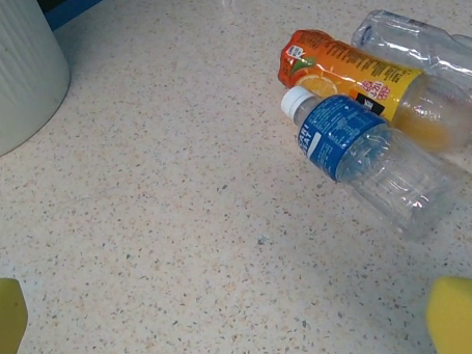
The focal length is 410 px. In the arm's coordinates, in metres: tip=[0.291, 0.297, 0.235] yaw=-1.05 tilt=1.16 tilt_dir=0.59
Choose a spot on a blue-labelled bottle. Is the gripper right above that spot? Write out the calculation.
Blue-labelled bottle: pixel (362, 155)
Where the gripper would land: below the picture
Error right in the picture ~ 0.080 m
Error up in the picture ~ 0.158 m
Picture right, in the arm's axes = (cos(yaw), sin(yaw)) = (cos(-1.05), sin(-1.05)) = (0.498, -0.867)
Picture up, in the arm's axes = (-sin(yaw), cos(yaw)) = (0.867, 0.498)
Move = error right * picture right + error up * picture up = 0.080 * (0.498, -0.867) + 0.158 * (0.867, 0.498) = (0.177, 0.009) m
New position = tip + move = (0.291, 0.297) + (0.177, 0.009) = (0.468, 0.306) m
Length of the move = sqrt(0.177**2 + 0.009**2) = 0.177 m
Lined up (within 0.02 m)? 0.177 >= 0.02, so no
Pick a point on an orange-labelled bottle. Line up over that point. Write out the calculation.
Orange-labelled bottle: pixel (372, 85)
Where the gripper would land: below the picture
Error right in the picture ~ 0.104 m
Error up in the picture ~ 0.228 m
Picture right, in the arm's axes = (cos(yaw), sin(yaw)) = (cos(-1.05), sin(-1.05)) = (0.498, -0.867)
Picture up, in the arm's axes = (-sin(yaw), cos(yaw)) = (0.867, 0.498)
Move = error right * picture right + error up * picture up = 0.104 * (0.498, -0.867) + 0.228 * (0.867, 0.498) = (0.249, 0.023) m
New position = tip + move = (0.291, 0.297) + (0.249, 0.023) = (0.540, 0.320) m
Length of the move = sqrt(0.249**2 + 0.023**2) = 0.250 m
Lined up already (within 0.02 m)? 0.250 >= 0.02, so no
